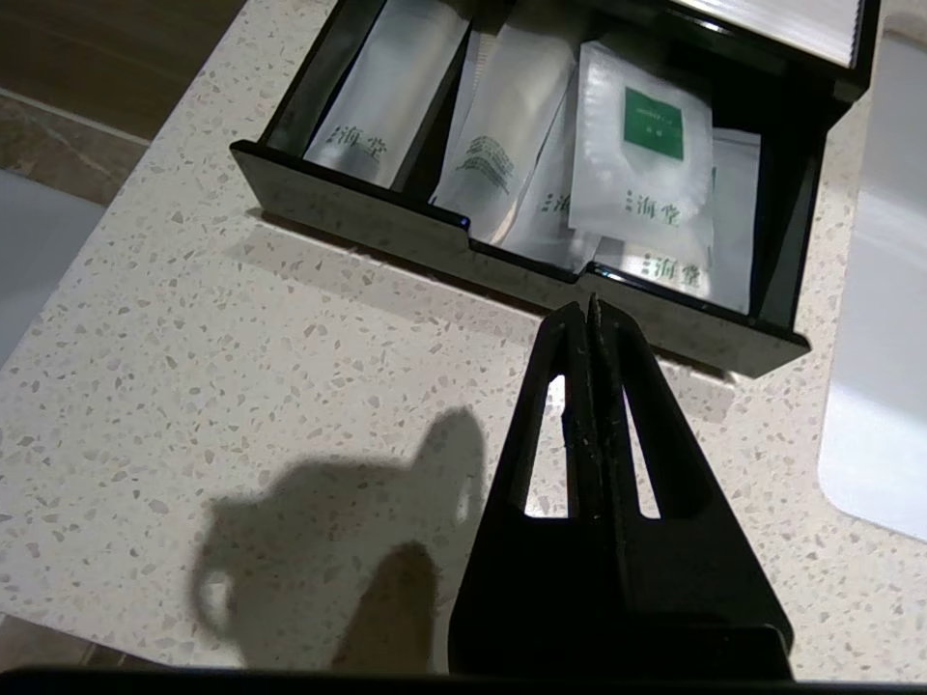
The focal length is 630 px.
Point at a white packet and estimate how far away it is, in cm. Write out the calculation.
Pixel: (368, 128)
Endpoints: (355, 62), (432, 100)
Apparent size = √((432 − 355)² + (100 − 62)²) = 86 px
Actual size ≈ 3.5 cm
Depth = focal length × actual size ÷ apparent size = 630 × 3.5 ÷ 86 = 25.6 cm
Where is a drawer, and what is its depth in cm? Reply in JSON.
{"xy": [785, 90], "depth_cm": 26.2}
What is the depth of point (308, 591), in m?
0.223
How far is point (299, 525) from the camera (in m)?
0.228
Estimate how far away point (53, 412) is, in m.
0.227
